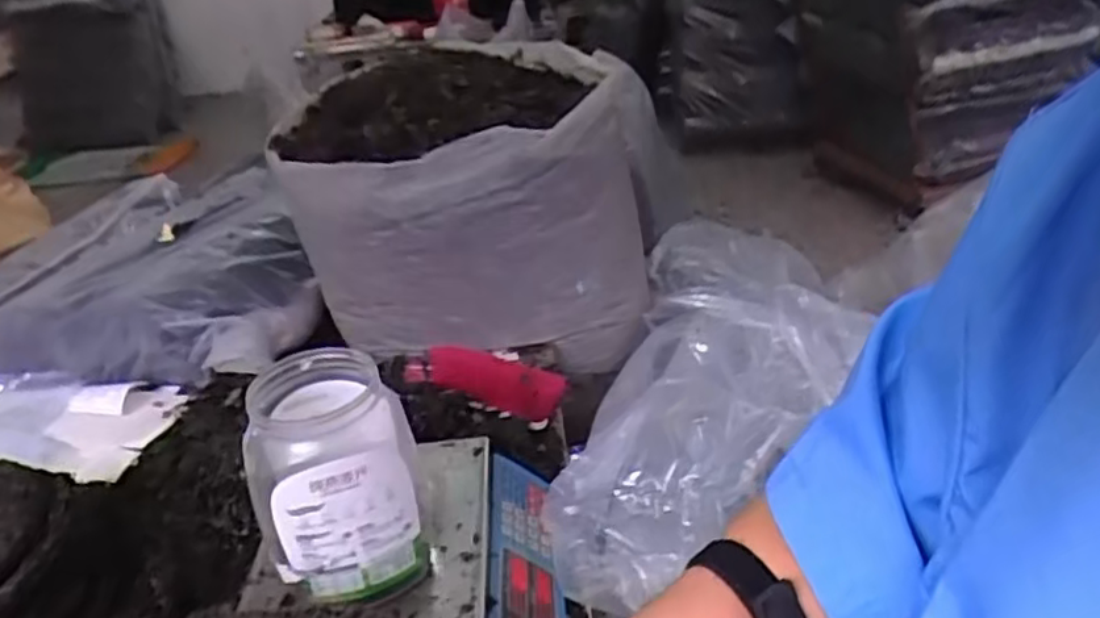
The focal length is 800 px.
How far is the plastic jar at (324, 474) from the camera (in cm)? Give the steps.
Endpoints: (336, 347), (336, 602)
Physical size ≈ 22.7 cm
Size in pixels = 602 − 347 = 255 px
Depth = focal length × physical size ÷ size in pixels = 800 × 22.7 ÷ 255 = 71.2 cm
